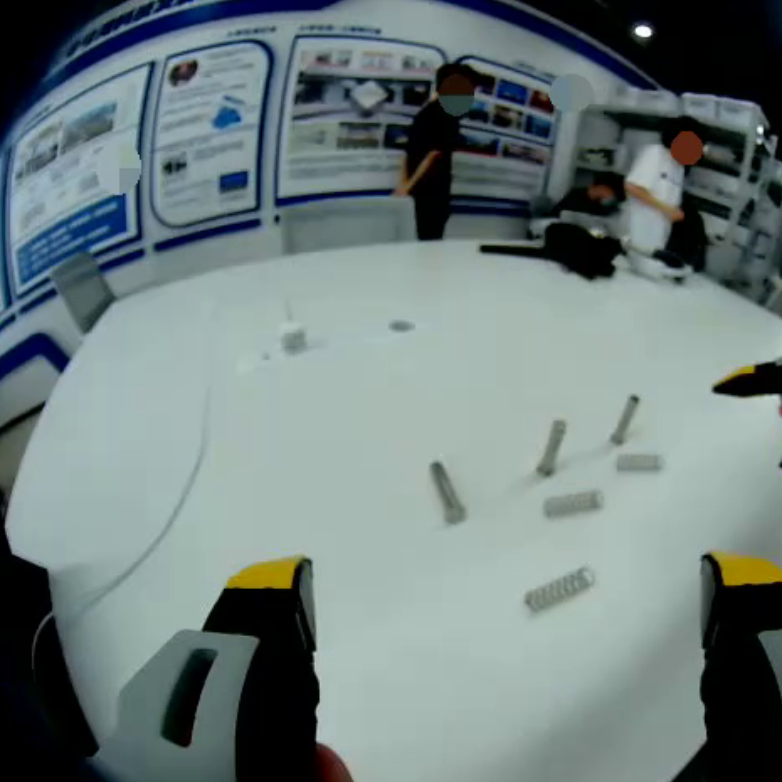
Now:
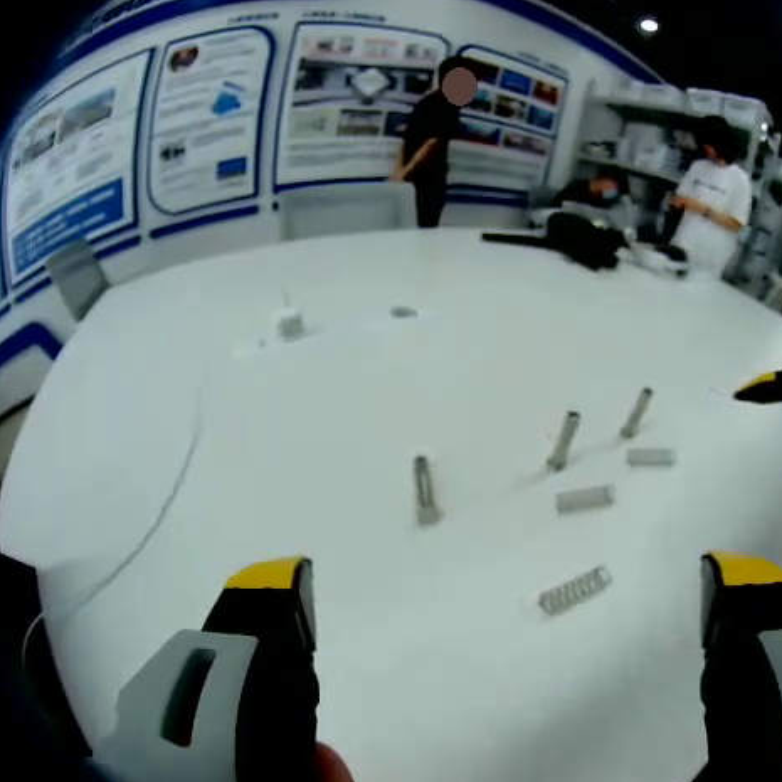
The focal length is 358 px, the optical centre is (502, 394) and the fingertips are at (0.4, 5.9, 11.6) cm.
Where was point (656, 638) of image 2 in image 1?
[650, 638]
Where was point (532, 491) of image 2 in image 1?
[522, 497]
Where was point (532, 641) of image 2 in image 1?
[526, 641]
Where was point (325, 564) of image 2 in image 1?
[327, 566]
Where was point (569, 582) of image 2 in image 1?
[554, 582]
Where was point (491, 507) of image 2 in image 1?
[483, 511]
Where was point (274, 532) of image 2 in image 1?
[280, 534]
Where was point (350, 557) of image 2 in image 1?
[353, 559]
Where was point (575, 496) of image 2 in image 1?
[563, 501]
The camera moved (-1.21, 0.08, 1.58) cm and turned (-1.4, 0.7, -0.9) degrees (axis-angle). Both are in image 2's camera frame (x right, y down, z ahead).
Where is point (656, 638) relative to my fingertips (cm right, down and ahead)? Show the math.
Same point in image 1: (650, 638)
Lens distortion: too large to triangulate
Estimated depth ≈ 18.9 cm
Right of the camera ≈ 10.7 cm
Down from the camera ≈ 16.9 cm
From the fingertips = (right, down, depth) - fingertips = (10.7, 16.9, 18.9) - (0.4, 5.9, 11.6) = (10.3, 11.0, 7.3) cm
Would the fingertips close on that exact spot? no
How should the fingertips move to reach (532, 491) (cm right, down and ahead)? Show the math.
Same point in image 1: (522, 497)
Lens distortion: small
With the camera's turn undone = (522, 497) rotated by (1.4, -0.7, 0.9) degrees = (516, 488)
Shift in x = 516 - 532 = -16 px
Pixels from centre = 516 - 502 = 14 px
Depth = (focal length * move right - pixels from centre * move ahead) / shift = (358 * (-1.21) - 14 * 1.58) / (-16) = (-433.18 - 22.12) / (-16) = -455.3 / (-16) = 28.5 cm
Right of the camera ≈ 2.4 cm
Down from the camera ≈ 7.9 cm
From the fingertips = (right, down, depth) - fingertips = (2.4, 7.9, 28.5) - (0.4, 5.9, 11.6) = (2.0, 2.0, 16.9) cm
Would the fingertips close on that exact spot? no
